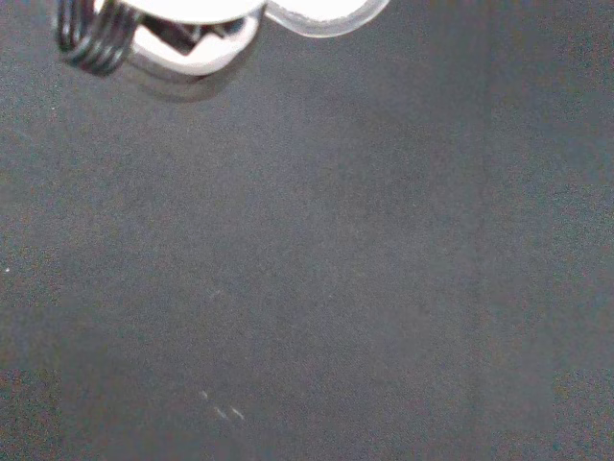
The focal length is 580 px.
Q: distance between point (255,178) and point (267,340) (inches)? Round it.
around 3 inches
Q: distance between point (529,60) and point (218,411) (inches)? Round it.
around 11 inches
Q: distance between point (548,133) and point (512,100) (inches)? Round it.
around 1 inch
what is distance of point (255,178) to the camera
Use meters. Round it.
around 0.28 meters
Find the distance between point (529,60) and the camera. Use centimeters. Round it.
around 37 centimeters
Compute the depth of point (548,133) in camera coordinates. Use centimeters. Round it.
around 34 centimeters
